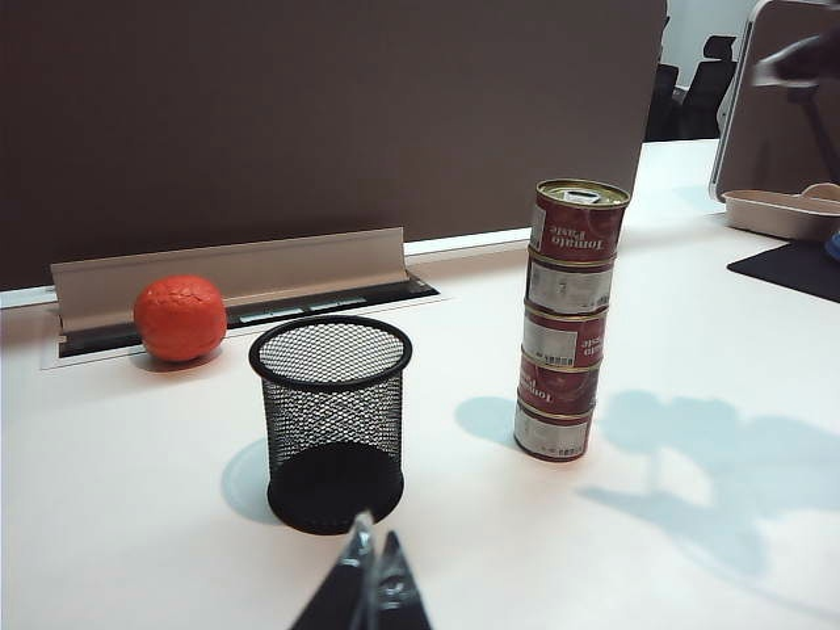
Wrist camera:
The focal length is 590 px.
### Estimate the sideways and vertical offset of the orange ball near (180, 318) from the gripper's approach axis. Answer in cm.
You'd move 19.6 cm to the left and 15.6 cm down.

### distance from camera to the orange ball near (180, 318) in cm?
The depth is 48.2 cm.

